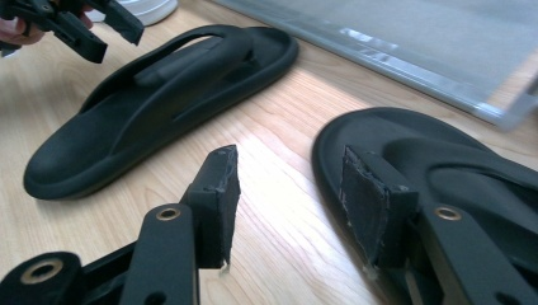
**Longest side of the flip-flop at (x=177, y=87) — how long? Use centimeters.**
27.8 centimeters

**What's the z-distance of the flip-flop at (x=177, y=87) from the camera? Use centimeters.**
22.5 centimeters

